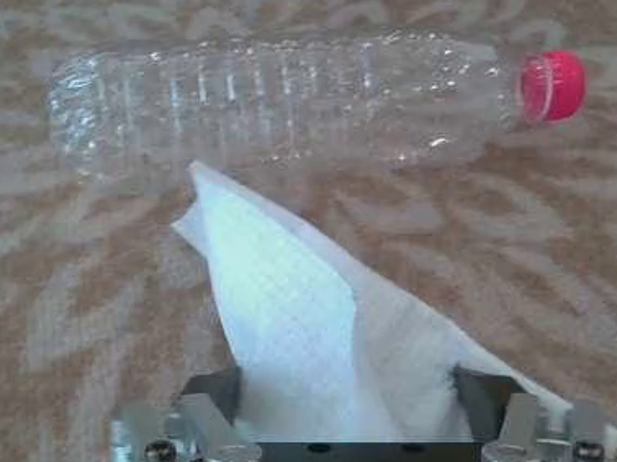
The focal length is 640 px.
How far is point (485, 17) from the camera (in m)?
0.414
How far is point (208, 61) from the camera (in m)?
0.255
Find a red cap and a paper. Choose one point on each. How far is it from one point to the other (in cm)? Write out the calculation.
Red cap: at (553, 76), depth ≈ 29.1 cm
Paper: at (347, 357), depth ≈ 20.9 cm
Offset in the image plane ≈ 14.9 cm
Depth offset = 29.1 − 20.9 = 8.2 cm
Total distance = √(offset in the image plane² + depth offset²) = √(14.9² + 8.2²) = 17.0 cm
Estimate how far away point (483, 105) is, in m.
0.291
